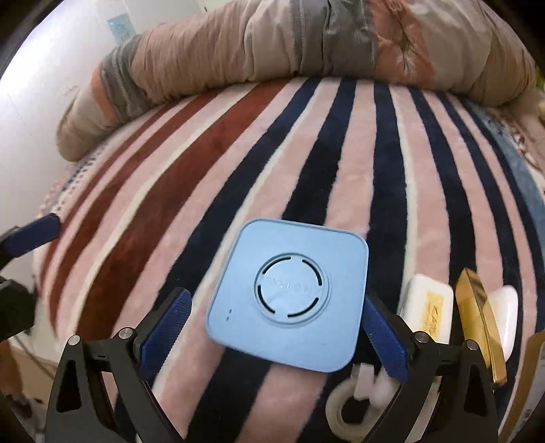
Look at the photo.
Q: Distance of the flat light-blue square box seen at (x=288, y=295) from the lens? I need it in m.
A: The depth is 0.104 meters.
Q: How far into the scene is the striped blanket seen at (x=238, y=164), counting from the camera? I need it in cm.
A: 21.8 centimeters or so.
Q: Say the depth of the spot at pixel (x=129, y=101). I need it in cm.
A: It's 42.1 centimeters away.
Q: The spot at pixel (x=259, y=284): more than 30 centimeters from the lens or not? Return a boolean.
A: False
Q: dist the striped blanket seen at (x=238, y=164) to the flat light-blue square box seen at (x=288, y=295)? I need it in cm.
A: Close to 16.2 centimeters.
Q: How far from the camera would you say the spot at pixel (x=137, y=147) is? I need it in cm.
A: The camera is 33.1 centimeters from the spot at pixel (x=137, y=147).
